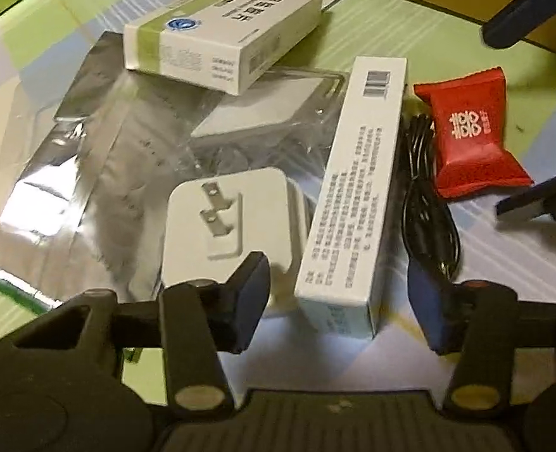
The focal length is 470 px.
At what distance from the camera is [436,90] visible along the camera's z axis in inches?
8.30

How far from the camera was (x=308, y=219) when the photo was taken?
0.686ft

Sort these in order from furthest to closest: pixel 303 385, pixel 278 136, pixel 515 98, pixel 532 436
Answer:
pixel 515 98 > pixel 278 136 > pixel 303 385 > pixel 532 436

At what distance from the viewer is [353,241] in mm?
164

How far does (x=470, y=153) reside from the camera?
19.4 centimetres

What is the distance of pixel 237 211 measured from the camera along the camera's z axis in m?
0.193

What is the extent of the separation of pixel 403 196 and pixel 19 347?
16.2cm

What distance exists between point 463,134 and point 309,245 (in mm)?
91

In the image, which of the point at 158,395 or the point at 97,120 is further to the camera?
the point at 97,120

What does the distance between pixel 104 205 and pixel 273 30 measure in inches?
4.72

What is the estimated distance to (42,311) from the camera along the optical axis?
19.4 centimetres

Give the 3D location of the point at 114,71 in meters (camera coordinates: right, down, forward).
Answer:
(-0.087, -0.076, 0.226)

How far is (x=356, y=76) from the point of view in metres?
0.207

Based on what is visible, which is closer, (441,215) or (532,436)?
(532,436)

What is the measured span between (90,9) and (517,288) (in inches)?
15.60

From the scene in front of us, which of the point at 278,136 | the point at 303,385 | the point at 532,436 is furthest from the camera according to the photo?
the point at 278,136

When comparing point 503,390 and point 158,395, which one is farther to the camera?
point 158,395

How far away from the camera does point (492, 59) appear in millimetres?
245

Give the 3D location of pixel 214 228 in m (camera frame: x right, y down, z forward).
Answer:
(-0.026, 0.001, 0.189)

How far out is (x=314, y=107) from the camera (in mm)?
208

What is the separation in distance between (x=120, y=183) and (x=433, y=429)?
184 mm

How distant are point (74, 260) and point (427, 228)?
0.154m

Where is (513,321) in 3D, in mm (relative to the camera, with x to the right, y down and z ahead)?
(44, 20, 82)
